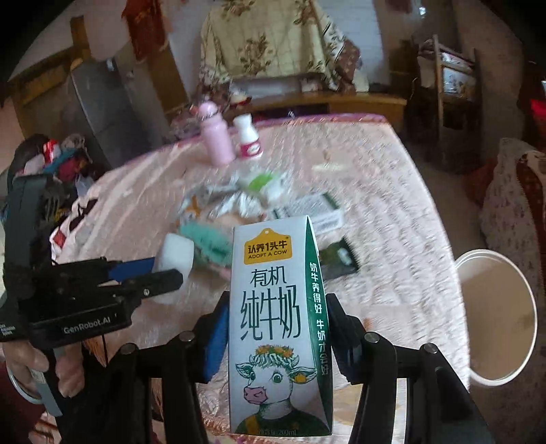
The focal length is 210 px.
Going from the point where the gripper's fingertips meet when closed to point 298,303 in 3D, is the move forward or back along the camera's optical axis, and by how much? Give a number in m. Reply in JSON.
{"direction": "back", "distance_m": 0.037}

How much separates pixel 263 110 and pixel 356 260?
1478mm

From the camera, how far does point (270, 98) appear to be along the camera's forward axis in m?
1.385

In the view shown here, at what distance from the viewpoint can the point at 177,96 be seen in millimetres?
1489

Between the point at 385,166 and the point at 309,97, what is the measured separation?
119.3 centimetres

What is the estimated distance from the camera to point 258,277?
10.3 cm

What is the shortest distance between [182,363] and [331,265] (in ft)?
0.560

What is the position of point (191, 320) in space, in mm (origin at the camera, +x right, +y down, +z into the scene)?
(-100, 94, 221)

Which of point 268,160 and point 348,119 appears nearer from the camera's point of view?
point 268,160

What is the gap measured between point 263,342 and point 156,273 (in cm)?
10.7

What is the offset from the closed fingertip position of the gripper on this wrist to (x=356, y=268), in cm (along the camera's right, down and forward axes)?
(8.2, -0.7, 7.6)

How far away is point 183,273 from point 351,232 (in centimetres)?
20.5

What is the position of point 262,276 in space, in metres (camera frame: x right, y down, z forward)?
(-0.007, 0.018, 0.103)

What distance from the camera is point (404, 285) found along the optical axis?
7.59 inches

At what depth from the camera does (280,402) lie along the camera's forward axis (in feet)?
0.223

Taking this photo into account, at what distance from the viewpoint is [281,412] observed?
0.214ft

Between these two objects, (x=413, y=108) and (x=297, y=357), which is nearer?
(x=297, y=357)

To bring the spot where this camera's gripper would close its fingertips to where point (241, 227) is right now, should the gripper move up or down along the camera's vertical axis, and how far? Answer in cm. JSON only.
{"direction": "up", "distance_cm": 4.4}

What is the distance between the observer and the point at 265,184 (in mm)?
321

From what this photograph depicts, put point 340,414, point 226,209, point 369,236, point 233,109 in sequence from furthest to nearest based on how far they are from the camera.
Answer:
1. point 233,109
2. point 226,209
3. point 369,236
4. point 340,414

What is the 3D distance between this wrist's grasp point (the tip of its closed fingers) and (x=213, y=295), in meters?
0.137

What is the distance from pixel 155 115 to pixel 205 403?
2.459 meters

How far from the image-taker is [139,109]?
1.511 metres

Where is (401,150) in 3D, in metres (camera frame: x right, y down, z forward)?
(0.289, -0.209, 0.390)

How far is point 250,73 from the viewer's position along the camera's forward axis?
4.015 feet

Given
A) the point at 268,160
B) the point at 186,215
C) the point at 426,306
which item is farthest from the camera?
the point at 268,160

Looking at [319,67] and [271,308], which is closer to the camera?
[271,308]
